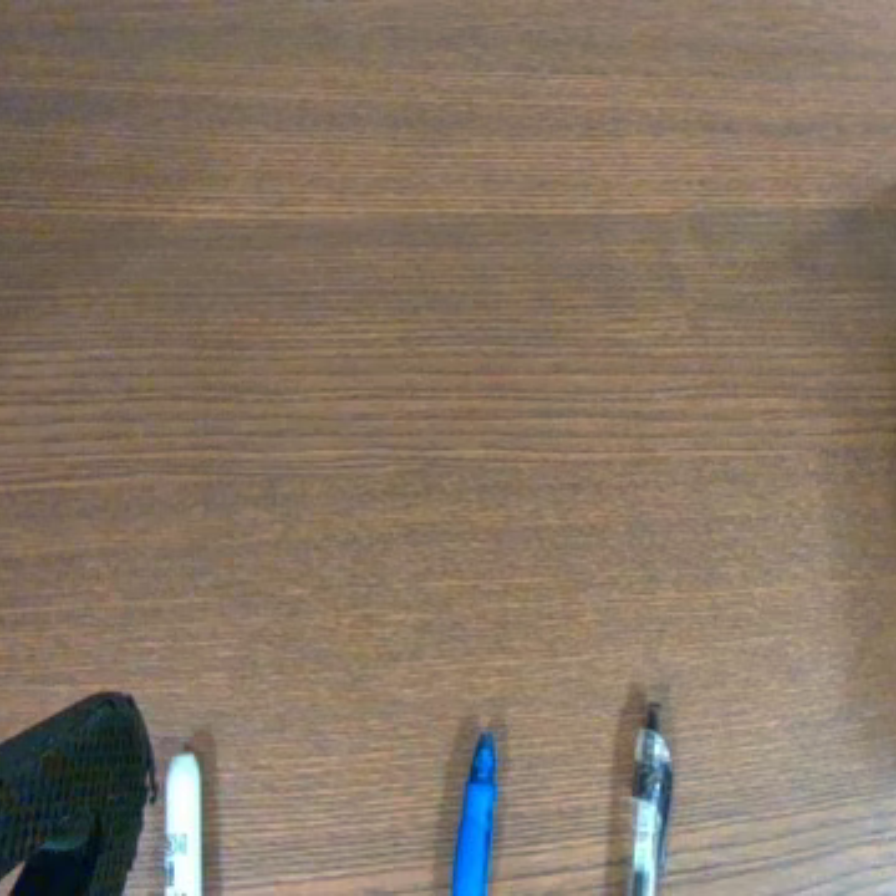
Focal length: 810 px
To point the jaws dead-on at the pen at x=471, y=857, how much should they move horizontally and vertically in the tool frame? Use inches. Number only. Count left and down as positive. 1.1, 6.9
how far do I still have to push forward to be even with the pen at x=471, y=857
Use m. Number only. 0.115
